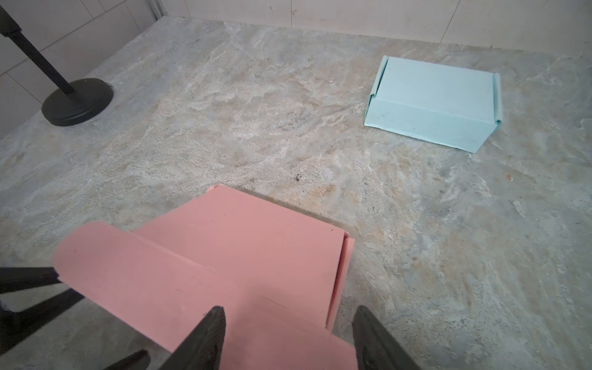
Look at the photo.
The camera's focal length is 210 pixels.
How far must the jaws travel forward to reach the level of the folded light blue box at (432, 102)? Roughly is fine. Say it as you would aloud.
two hundred thirty-three millimetres
Relative to the gripper, is the folded light blue box on the left?
no
